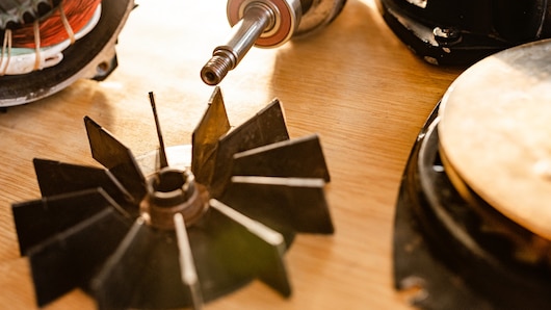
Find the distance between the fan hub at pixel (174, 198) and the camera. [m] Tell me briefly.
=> 0.427 metres.
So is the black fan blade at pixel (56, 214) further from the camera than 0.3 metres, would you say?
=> yep
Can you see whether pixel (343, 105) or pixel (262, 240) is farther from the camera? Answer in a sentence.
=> Pixel (343, 105), it's more distant.
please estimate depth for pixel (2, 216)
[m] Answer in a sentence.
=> I'd say 0.481 metres.
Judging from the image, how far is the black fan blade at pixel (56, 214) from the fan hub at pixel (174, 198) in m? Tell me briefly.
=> Straight line: 0.054 metres.
